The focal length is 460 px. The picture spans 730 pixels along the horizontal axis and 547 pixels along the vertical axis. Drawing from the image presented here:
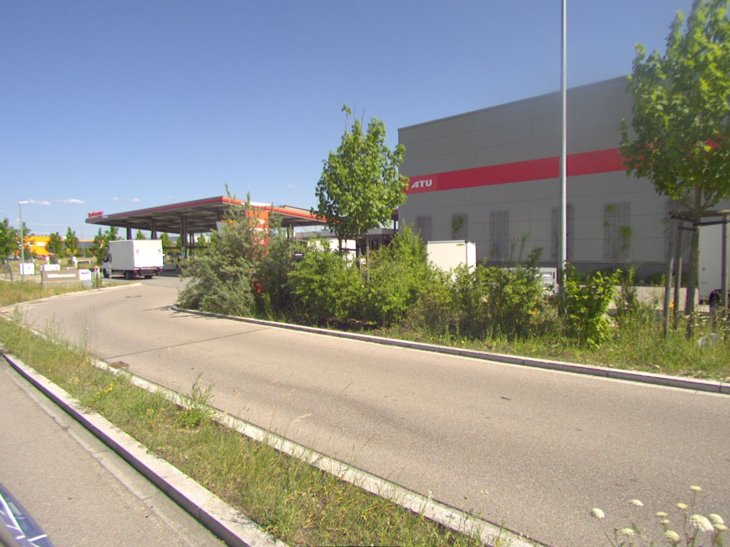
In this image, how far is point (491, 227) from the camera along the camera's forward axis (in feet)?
81.3

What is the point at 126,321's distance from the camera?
43.9 feet

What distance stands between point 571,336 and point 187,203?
121 feet

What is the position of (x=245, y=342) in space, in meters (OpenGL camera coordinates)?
(-2.31, -1.30, -8.81)

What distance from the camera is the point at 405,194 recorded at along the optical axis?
11851 millimetres

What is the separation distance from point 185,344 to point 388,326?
412cm

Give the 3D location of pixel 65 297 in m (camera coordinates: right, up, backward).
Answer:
(-16.17, -1.26, -24.42)

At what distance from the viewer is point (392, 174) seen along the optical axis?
11.6 m

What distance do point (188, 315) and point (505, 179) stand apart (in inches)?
693

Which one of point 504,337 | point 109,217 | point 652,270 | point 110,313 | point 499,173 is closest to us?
point 504,337

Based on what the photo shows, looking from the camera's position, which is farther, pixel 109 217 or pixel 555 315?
pixel 109 217

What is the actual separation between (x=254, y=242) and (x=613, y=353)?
10.8 metres

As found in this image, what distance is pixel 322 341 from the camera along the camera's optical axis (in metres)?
8.54

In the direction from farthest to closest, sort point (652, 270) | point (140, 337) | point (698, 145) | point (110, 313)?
point (652, 270)
point (110, 313)
point (140, 337)
point (698, 145)

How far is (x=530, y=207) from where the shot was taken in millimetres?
23328

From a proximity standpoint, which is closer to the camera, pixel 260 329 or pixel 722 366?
pixel 722 366

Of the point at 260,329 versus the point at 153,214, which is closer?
the point at 260,329

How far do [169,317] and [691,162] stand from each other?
12.9 metres

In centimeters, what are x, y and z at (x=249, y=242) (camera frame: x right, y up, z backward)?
(-366, 96, -1437)

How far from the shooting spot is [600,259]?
69.2 feet

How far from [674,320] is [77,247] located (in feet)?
240

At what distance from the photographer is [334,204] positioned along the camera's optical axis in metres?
11.9

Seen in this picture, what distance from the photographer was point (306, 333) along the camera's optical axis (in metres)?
9.38
